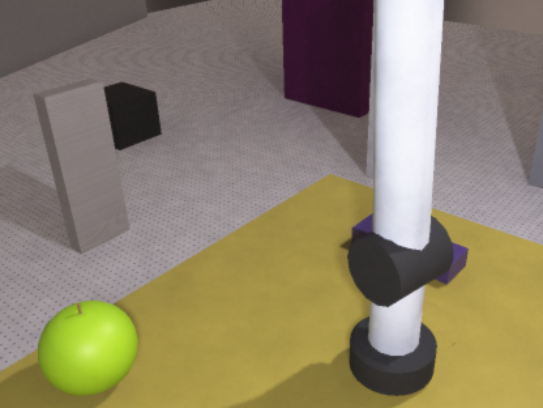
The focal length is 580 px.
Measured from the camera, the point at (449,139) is 278.0 cm away.
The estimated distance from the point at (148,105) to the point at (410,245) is 253.4 cm.
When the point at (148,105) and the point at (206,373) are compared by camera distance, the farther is the point at (148,105).
